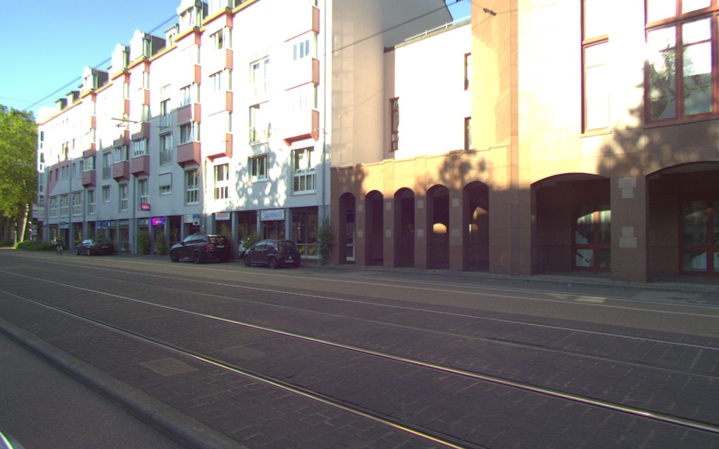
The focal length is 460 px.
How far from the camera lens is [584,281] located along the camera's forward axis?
14.5 metres

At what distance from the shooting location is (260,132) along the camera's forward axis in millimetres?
28451

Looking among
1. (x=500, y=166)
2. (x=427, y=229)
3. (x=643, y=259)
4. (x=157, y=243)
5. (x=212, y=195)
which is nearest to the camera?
(x=643, y=259)

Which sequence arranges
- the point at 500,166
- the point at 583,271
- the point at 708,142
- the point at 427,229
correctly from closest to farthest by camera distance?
the point at 708,142 → the point at 583,271 → the point at 500,166 → the point at 427,229

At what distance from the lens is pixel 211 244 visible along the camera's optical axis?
27.4m

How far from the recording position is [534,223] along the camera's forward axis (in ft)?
54.8

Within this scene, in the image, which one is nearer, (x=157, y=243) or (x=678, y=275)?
(x=678, y=275)

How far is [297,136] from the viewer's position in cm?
2566

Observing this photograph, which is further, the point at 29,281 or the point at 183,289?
the point at 29,281

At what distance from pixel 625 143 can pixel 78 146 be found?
176ft

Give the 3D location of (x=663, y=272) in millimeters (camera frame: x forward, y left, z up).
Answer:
(14970, -10180, -1569)

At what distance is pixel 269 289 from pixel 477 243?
40.9 feet

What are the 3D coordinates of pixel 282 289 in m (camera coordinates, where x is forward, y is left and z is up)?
(10.73, 1.77, -1.47)

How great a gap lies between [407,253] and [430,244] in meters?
5.74

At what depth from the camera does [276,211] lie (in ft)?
88.5

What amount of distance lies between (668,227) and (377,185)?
462 inches

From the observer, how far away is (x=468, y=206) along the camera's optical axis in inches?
741

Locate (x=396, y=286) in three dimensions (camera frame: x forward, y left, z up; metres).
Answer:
(12.58, -1.04, -1.65)

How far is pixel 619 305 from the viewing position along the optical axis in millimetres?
9175

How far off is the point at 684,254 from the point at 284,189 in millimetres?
19250

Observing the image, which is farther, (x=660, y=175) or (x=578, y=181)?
(x=578, y=181)

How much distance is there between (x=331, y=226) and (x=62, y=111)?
156 feet

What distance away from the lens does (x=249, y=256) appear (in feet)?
80.7
